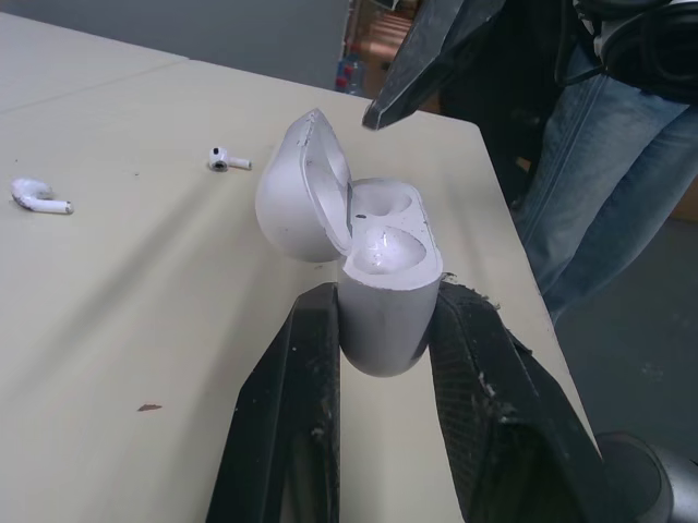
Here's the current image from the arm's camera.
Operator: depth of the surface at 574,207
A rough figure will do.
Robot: Roughly 31 in.
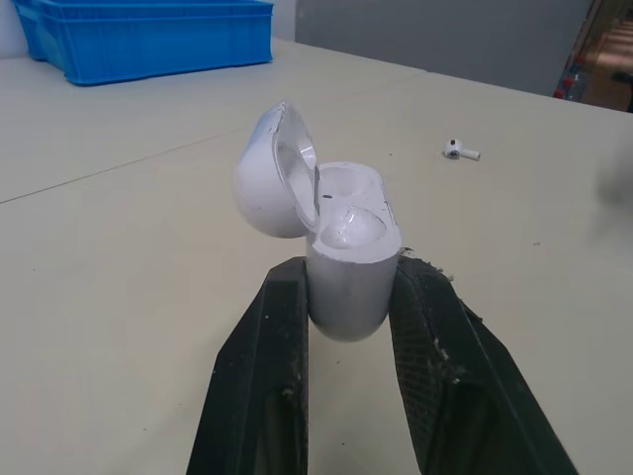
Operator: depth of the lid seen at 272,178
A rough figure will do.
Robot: Roughly 3 in.
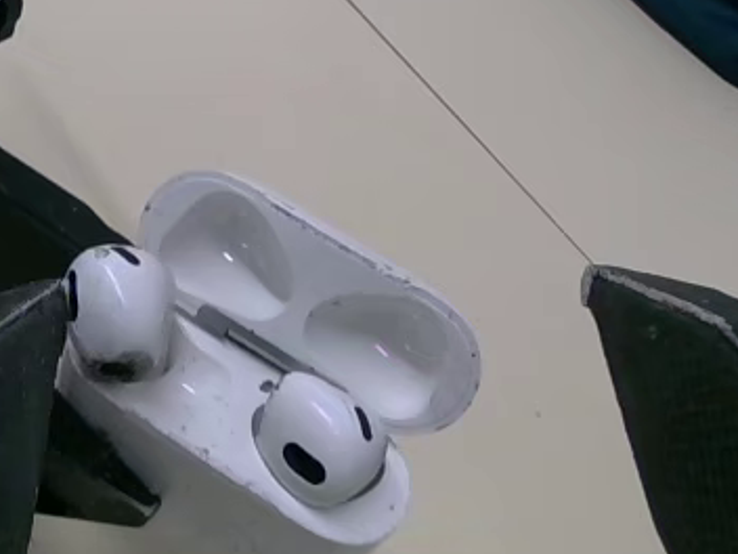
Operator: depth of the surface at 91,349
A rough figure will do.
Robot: Roughly 4 in.
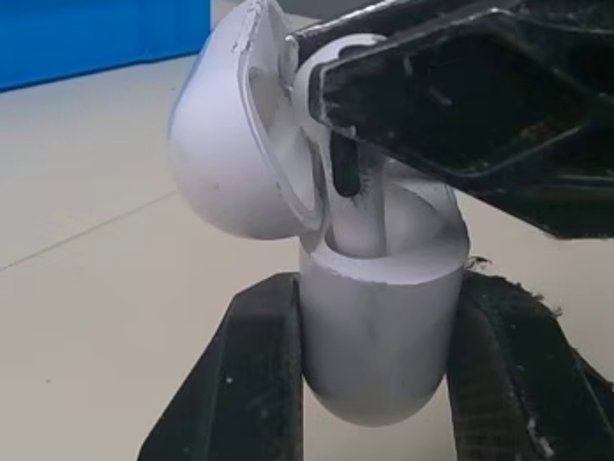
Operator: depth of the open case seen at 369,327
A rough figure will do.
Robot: Roughly 3 in.
